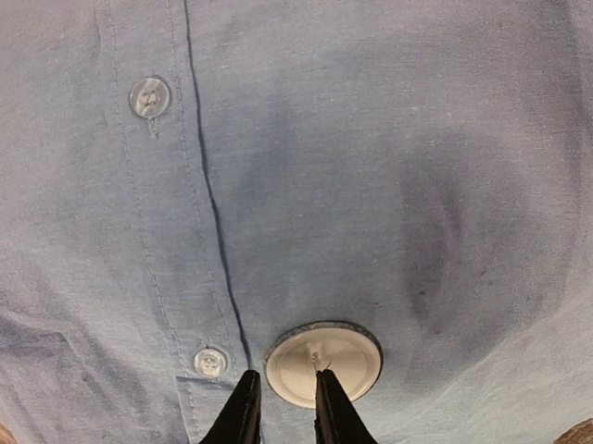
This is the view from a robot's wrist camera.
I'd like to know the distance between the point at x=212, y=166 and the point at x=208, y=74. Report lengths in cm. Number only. 2.6
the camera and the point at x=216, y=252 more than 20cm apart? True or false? false
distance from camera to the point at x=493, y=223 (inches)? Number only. 3.3
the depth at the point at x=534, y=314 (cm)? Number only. 9.4
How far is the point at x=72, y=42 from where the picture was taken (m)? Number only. 0.075
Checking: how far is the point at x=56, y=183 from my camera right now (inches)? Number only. 3.6
